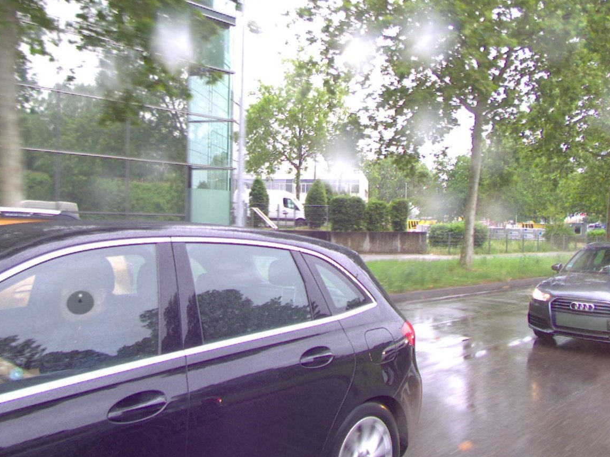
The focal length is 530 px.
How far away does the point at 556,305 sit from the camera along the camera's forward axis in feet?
24.1

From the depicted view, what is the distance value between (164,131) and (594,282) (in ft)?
85.6

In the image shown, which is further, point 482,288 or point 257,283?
point 482,288

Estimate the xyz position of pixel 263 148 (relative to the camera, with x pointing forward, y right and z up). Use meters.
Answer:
(42.23, -3.38, 6.18)

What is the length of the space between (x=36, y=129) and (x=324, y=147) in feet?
93.8

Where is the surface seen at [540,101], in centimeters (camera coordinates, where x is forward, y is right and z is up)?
(2124, 896, 471)

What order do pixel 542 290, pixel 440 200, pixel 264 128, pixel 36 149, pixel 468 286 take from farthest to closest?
1. pixel 440 200
2. pixel 264 128
3. pixel 36 149
4. pixel 468 286
5. pixel 542 290

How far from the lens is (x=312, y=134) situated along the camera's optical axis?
38.8 metres

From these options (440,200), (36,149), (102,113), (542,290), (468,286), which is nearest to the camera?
(542,290)

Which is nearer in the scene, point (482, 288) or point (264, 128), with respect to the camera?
point (482, 288)

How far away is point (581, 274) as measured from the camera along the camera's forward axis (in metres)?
7.20

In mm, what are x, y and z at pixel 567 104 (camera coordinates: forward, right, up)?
(22902, 10714, 4920)

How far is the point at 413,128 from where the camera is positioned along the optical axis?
21019mm

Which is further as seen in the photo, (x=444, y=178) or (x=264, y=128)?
(x=444, y=178)

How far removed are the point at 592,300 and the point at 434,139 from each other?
553 inches

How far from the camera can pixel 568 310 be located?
7227mm

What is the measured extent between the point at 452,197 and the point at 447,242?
13.4 m

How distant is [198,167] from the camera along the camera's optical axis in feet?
73.1

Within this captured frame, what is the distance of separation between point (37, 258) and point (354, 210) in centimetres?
2641

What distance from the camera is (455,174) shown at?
167ft

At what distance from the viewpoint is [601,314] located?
6.98m

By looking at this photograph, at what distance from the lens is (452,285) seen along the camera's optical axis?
13.7m

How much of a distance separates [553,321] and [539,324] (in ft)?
1.49
